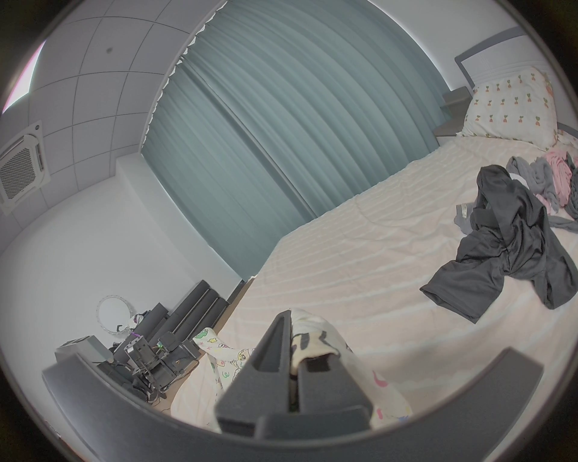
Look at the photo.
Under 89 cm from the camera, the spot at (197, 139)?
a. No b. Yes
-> a. No
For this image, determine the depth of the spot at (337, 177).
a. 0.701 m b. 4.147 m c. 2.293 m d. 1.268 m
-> d. 1.268 m
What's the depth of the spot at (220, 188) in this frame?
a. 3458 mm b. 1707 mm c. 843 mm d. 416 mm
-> b. 1707 mm
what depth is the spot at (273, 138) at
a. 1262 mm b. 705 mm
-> a. 1262 mm
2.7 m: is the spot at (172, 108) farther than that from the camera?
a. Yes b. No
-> b. No
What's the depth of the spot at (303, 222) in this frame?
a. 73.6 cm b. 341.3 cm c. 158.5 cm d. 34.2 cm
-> c. 158.5 cm
